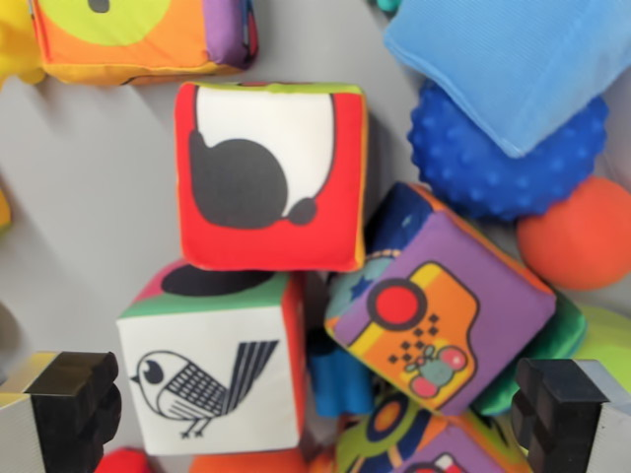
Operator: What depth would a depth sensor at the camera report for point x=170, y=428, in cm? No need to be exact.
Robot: Around 25 centimetres
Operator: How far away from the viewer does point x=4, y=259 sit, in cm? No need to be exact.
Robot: Around 30 centimetres
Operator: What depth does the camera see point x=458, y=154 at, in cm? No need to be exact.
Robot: Around 21 centimetres
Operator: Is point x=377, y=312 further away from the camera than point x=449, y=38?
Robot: Yes
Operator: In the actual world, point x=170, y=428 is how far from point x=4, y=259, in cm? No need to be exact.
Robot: Around 15 centimetres
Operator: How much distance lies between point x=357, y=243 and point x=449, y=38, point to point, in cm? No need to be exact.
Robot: Around 9 centimetres
